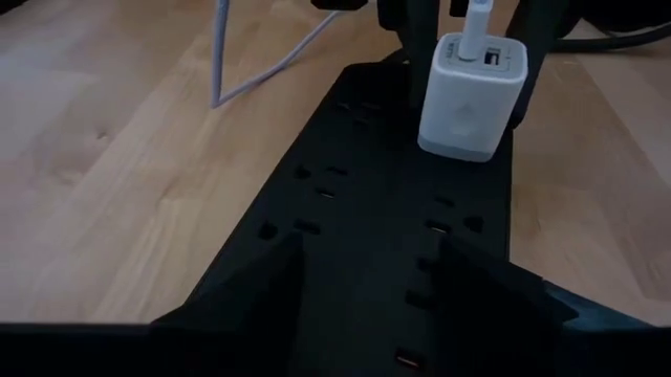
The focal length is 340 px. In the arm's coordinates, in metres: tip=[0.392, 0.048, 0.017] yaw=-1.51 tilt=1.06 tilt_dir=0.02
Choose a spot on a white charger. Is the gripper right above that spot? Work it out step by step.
White charger: pixel (478, 64)
Spot straight below the gripper: (369, 251)
Error right in the image ≈ 0.032 m
Error up in the image ≈ 0.044 m
Image right, in the arm's axes = (cos(yaw), sin(yaw)) = (cos(-1.51), sin(-1.51)) = (0.061, -0.998)
Image up, in the arm's axes = (-sin(yaw), cos(yaw)) = (0.998, 0.061)
Move = error right · image right + error up · image up = 0.032 · (0.061, -0.998) + 0.044 · (0.998, 0.061) = (0.046, -0.029) m
Target = tip + move = (0.392, 0.048) + (0.046, -0.029) = (0.438, 0.019) m
Distance to move = √(0.046² + (-0.029)²) = 0.054 m
Lined up (within 0.02 m)? 0.054 ≥ 0.02, so no
